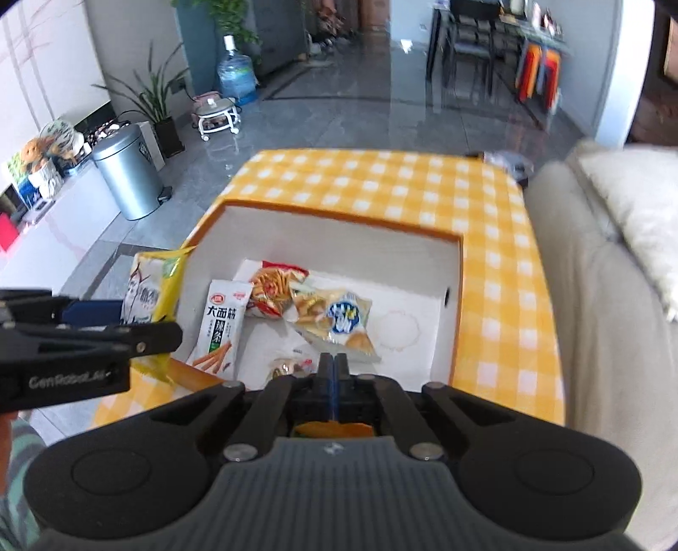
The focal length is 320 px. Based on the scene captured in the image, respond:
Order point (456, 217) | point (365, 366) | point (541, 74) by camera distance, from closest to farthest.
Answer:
1. point (365, 366)
2. point (456, 217)
3. point (541, 74)

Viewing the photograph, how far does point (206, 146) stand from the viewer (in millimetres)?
1619

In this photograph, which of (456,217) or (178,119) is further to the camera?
(178,119)

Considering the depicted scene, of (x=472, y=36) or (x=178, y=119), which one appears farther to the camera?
(x=472, y=36)

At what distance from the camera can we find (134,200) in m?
1.174

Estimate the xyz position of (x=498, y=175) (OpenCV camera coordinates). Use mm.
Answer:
(340, -230, 574)

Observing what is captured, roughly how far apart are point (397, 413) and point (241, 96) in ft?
8.087

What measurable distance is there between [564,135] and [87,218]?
9.826 feet

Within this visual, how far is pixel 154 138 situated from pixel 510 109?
248.4 centimetres

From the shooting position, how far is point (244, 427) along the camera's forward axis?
66 mm

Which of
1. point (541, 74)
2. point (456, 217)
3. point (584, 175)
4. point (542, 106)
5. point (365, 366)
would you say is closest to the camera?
point (365, 366)

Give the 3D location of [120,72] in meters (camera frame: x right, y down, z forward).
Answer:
(-1.226, -1.218, 1.184)

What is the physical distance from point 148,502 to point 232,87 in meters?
2.464

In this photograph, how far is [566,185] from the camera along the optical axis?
606mm

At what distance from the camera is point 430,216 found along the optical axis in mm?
500

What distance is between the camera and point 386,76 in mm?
2346

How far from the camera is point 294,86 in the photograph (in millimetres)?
2235

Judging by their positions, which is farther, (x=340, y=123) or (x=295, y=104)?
(x=295, y=104)

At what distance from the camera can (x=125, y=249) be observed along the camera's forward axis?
1122 millimetres

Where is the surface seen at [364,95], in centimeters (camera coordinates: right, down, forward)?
(21.4, -138.8, 201.0)

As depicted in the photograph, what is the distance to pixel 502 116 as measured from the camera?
181.2cm

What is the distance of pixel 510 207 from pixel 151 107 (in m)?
1.848

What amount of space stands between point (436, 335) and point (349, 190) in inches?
12.30
